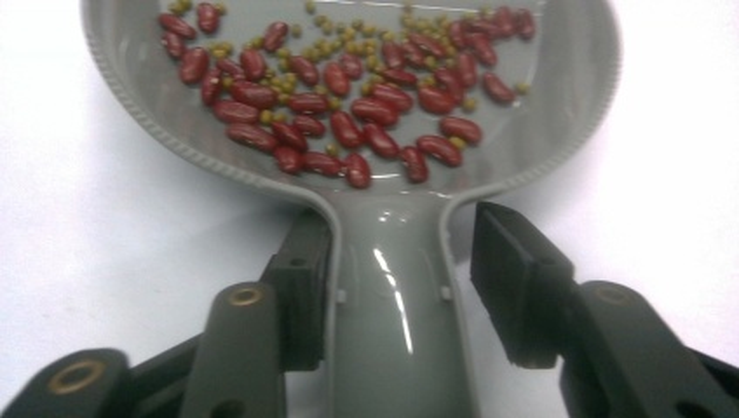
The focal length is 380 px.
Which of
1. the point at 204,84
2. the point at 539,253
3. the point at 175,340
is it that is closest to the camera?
the point at 539,253

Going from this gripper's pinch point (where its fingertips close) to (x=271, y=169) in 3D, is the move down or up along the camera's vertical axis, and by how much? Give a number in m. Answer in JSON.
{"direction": "up", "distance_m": 0.020}

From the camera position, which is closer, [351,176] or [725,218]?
[351,176]

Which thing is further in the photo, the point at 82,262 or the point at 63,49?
the point at 63,49

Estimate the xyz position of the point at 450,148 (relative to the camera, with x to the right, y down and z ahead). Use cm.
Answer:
(2.7, -2.0, 12.7)

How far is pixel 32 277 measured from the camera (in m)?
0.116

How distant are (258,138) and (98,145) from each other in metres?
0.063

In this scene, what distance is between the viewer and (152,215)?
0.127m

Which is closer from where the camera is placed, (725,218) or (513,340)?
(513,340)

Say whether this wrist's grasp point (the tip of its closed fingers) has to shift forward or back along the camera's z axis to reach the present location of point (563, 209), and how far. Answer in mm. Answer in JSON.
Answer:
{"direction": "forward", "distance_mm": 31}

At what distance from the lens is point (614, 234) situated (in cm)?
14.2

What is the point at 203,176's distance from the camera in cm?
12.7

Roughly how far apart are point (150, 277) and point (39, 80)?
0.094 metres

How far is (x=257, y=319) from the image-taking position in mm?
62

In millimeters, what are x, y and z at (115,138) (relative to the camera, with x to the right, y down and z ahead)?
(-93, -26, 137)

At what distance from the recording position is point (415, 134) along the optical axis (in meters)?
0.137

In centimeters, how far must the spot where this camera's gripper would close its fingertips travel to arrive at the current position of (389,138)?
3.6

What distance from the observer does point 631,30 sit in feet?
0.614

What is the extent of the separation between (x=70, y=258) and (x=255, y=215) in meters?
0.059

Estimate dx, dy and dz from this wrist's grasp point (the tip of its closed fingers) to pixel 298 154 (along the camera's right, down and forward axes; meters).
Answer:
(-0.033, -0.025, 0.010)

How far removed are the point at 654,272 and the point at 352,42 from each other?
146 mm

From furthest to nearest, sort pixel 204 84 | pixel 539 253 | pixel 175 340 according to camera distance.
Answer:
pixel 204 84 → pixel 175 340 → pixel 539 253

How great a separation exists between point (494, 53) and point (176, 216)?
0.459 ft

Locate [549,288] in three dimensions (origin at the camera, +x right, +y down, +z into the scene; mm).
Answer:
(34, 15, 70)

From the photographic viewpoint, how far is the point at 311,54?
0.500ft

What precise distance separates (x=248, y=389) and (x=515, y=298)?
5.2 cm

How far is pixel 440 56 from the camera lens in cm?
15.9
